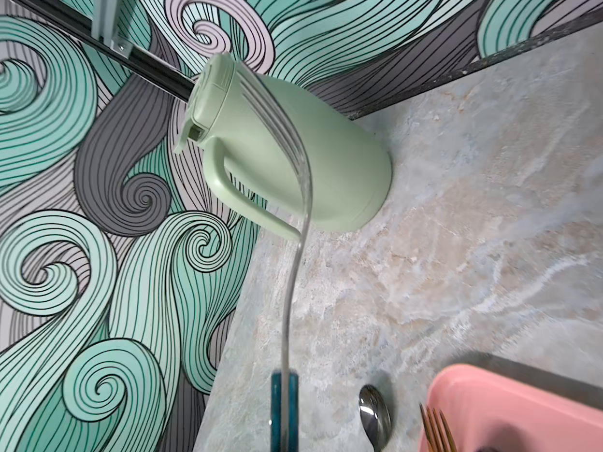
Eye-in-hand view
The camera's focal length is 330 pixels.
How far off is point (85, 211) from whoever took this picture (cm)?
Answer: 54.3 centimeters
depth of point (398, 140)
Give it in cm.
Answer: 40.0 centimeters
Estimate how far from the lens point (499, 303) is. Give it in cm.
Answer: 27.5 centimeters
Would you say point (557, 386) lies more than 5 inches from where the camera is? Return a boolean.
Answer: true
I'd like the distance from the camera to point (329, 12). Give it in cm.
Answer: 41.7 centimeters
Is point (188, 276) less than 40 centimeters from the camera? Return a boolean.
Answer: false
